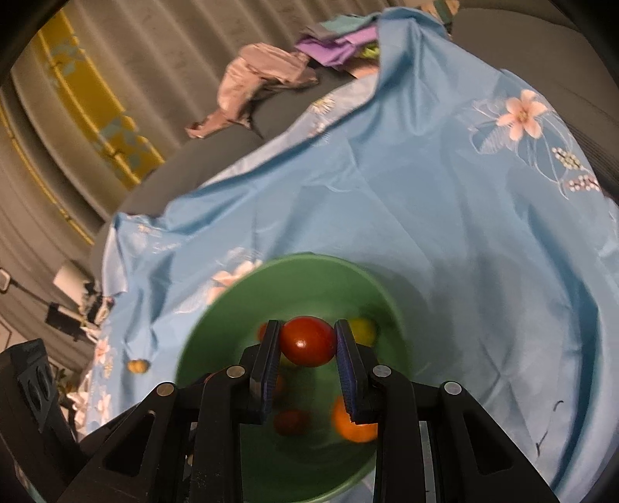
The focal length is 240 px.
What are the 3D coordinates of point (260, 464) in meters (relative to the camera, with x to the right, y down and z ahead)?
(-0.044, 0.183, 0.160)

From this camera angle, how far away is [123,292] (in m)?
0.629

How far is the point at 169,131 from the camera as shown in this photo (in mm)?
761

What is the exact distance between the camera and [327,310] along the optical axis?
240mm

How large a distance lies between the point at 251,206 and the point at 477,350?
0.474 m

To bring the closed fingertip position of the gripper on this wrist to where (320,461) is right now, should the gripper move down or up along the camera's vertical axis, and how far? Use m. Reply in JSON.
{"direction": "down", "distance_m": 0.128}

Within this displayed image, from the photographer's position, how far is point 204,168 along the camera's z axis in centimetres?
51.8

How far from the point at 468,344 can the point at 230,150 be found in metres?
0.588

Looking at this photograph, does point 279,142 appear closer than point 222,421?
No

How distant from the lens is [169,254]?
0.557 metres

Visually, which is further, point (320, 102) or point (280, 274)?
point (320, 102)

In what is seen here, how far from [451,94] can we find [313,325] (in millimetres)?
526

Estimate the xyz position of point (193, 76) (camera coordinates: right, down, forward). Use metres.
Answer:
(-0.459, -0.755, 0.641)

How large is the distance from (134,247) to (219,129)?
1.323 ft

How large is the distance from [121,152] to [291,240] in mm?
982

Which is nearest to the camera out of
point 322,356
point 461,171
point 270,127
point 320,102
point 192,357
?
point 322,356

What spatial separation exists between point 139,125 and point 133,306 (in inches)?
30.87

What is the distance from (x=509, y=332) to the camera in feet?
0.471

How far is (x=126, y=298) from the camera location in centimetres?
57.2

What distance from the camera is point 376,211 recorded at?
1.042 ft

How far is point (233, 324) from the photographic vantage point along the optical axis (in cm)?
24.3

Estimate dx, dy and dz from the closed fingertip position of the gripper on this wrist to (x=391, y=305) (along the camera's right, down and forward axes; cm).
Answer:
(5.0, -1.2, 1.0)

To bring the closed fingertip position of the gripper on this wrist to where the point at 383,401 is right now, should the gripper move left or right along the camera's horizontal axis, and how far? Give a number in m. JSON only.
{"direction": "right", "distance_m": 0.023}

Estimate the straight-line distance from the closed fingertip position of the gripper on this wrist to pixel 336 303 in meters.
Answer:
0.106

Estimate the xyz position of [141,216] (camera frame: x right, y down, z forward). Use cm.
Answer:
(-42.8, -12.6, 49.6)

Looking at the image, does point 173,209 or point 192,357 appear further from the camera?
point 173,209

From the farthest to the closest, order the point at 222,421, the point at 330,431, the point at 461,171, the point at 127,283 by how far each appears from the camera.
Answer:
the point at 127,283
the point at 461,171
the point at 330,431
the point at 222,421
